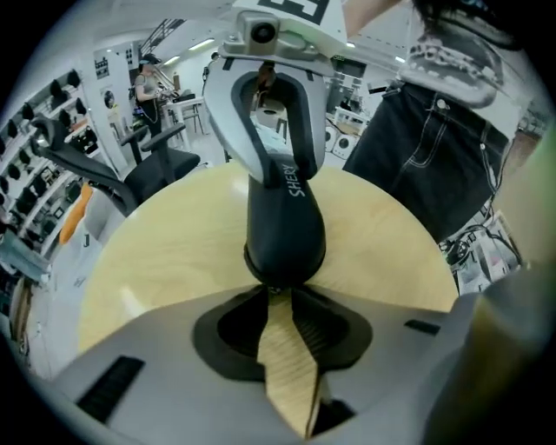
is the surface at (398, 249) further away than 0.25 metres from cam No.
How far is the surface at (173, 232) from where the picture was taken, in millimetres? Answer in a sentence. From the viewpoint of this photo, the surface at (173, 232) is 128 millimetres away.
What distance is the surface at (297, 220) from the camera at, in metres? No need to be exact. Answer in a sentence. The depth of the surface at (297, 220) is 0.10 metres.
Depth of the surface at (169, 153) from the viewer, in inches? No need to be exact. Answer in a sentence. Along the camera's viewing axis, the surface at (169, 153) is 29 inches out.
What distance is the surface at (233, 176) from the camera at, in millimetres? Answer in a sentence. From where the picture was taken, the surface at (233, 176) is about 201 millimetres away.
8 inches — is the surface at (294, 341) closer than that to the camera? Yes.
